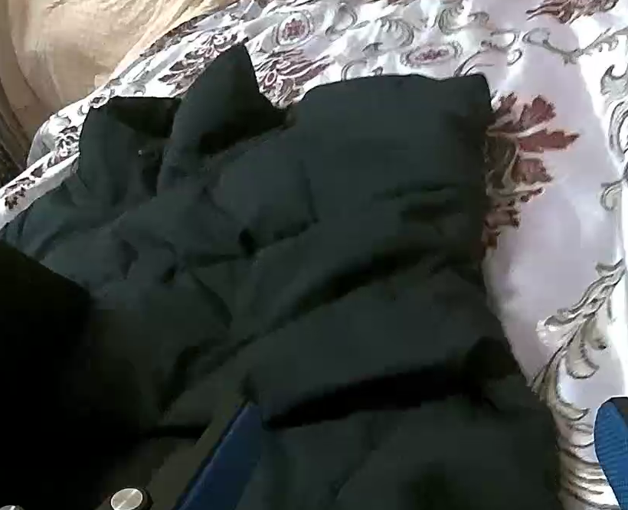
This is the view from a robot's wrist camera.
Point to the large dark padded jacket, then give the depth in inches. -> [297, 233], 9 inches
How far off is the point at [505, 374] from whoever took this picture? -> Roughly 6 inches.
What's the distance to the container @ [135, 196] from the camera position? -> I don't see any container in this image.
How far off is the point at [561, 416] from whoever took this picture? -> About 6 inches from the camera.
